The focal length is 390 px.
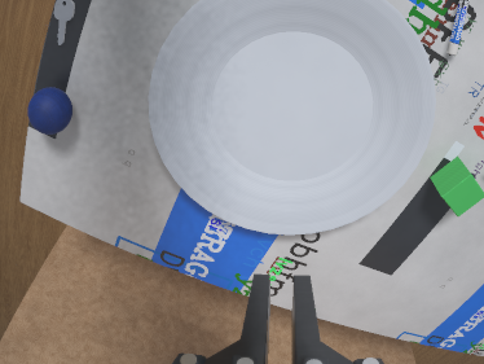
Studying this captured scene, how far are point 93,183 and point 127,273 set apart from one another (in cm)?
40.6

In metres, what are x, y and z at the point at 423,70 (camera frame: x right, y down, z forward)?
(0.144, -0.088, 0.278)

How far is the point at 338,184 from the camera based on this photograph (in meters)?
0.356

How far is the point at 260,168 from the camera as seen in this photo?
359 mm

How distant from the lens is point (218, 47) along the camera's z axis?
0.296 m

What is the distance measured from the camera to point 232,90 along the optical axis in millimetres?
320

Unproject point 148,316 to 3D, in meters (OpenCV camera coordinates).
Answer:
(-0.177, 0.250, 0.687)

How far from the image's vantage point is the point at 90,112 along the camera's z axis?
345 mm

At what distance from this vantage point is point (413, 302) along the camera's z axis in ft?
1.494

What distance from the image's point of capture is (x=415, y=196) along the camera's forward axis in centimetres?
36.7

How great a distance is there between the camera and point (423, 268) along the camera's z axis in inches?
16.59
